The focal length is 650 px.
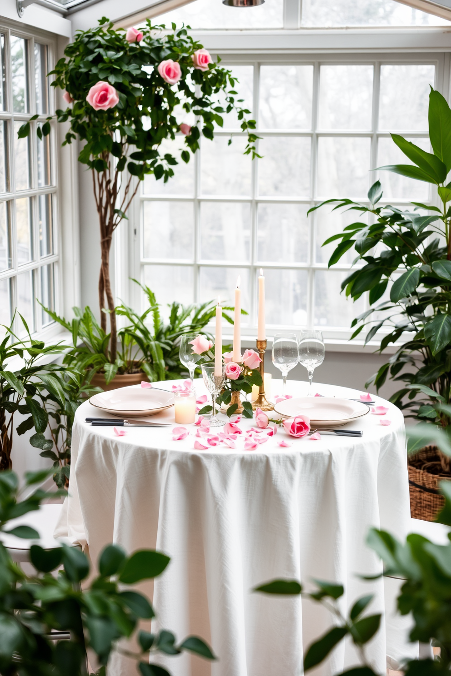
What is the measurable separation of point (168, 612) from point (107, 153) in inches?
85.3

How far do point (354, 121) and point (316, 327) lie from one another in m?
1.13

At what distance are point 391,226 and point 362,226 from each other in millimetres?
127

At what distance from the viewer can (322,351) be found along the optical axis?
1.98 m

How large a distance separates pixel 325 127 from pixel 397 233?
3.78ft

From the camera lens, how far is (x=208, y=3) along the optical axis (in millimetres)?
3393

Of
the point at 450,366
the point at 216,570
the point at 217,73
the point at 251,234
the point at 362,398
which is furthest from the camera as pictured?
the point at 251,234

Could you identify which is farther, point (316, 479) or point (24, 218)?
point (24, 218)

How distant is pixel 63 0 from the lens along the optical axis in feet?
10.6

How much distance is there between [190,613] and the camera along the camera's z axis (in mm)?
1679

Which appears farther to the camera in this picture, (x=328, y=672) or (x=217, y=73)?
(x=217, y=73)

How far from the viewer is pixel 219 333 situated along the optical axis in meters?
1.82

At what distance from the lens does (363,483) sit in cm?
171

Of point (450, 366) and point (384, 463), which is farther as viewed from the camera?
point (450, 366)

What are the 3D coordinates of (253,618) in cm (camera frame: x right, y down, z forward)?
(7, 72, 167)

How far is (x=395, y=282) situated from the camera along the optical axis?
2463 millimetres

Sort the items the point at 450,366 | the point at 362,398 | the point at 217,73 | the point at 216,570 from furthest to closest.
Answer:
the point at 217,73 → the point at 450,366 → the point at 362,398 → the point at 216,570

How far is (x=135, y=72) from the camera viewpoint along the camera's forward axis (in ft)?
8.91

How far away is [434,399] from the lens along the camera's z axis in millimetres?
2768

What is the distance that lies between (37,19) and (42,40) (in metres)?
0.22

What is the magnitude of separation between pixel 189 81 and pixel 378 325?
5.86ft

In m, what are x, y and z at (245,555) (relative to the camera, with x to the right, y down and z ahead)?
(0.05, 0.55, 1.65)

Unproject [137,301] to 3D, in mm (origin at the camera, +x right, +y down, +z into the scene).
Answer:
(-514, -213, 3768)
